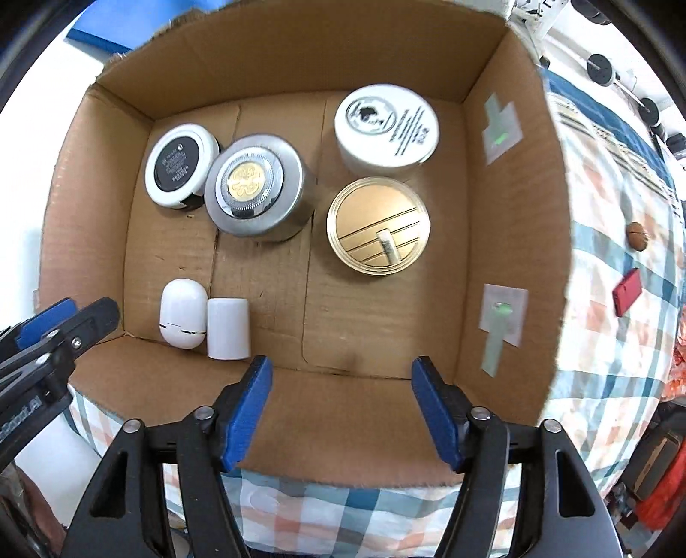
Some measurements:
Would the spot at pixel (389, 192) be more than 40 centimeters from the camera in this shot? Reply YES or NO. NO.
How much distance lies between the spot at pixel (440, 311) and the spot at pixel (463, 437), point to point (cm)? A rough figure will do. 13 centimeters.
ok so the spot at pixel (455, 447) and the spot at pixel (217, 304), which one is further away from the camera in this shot The spot at pixel (217, 304).
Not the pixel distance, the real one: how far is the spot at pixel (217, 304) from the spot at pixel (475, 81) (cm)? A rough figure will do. 26 centimeters.
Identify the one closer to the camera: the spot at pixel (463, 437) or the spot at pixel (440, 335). The spot at pixel (463, 437).
